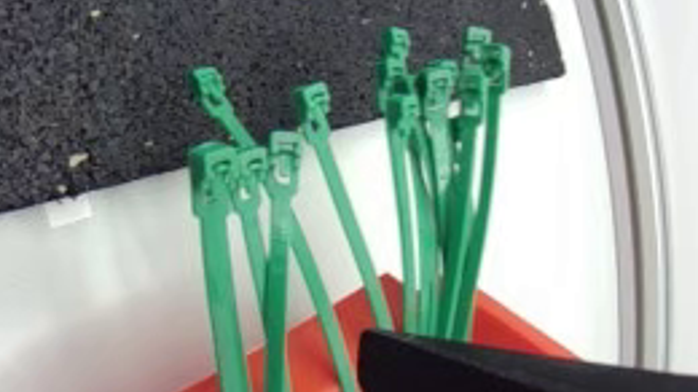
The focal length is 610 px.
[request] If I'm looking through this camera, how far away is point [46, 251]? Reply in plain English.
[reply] Looks like 17.2 centimetres.
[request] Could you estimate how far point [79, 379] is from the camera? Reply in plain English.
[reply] The depth is 17.7 centimetres.
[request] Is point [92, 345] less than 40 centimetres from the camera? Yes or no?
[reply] yes
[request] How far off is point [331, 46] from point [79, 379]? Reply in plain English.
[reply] 15.5 centimetres
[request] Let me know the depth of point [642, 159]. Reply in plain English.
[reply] Maybe 43.0 centimetres.
